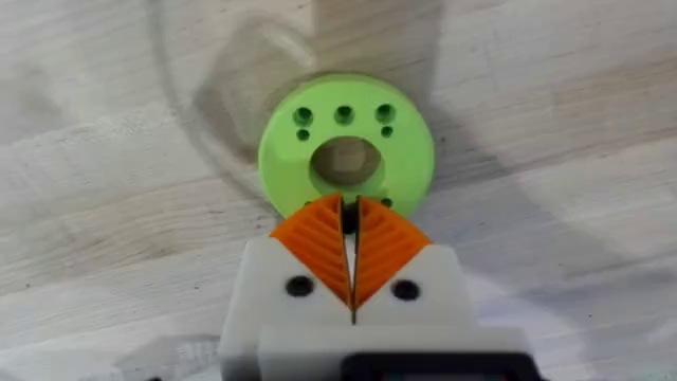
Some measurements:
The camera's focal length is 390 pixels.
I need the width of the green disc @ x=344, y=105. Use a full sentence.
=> The real-world width of the green disc @ x=344, y=105 is close to 8.4 cm.
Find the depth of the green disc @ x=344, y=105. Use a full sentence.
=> The green disc @ x=344, y=105 is at a depth of 17.8 cm.
